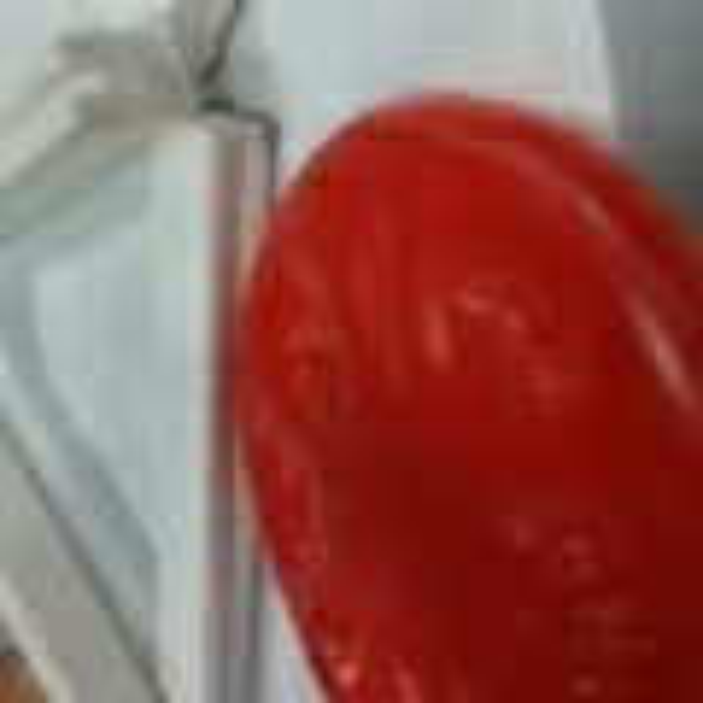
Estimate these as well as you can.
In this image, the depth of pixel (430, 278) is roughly 6.3 centimeters.
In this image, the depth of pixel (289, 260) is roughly 7.9 centimeters.
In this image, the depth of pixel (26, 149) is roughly 9.0 centimeters.
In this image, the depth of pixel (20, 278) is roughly 13.6 centimeters.
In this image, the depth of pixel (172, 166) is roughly 9.0 centimeters.
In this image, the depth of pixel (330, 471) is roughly 8.2 centimeters.
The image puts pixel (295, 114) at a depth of 8.7 centimeters.
